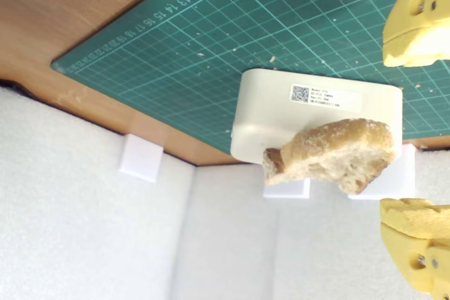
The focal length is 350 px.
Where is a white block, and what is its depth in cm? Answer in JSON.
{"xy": [142, 152], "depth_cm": 61.8}
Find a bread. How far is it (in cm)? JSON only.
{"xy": [338, 152], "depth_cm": 25.7}
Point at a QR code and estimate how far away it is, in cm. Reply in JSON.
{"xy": [300, 92], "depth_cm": 31.1}
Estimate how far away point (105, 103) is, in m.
0.502
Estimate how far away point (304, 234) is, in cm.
49.3
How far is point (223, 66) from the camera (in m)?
0.338
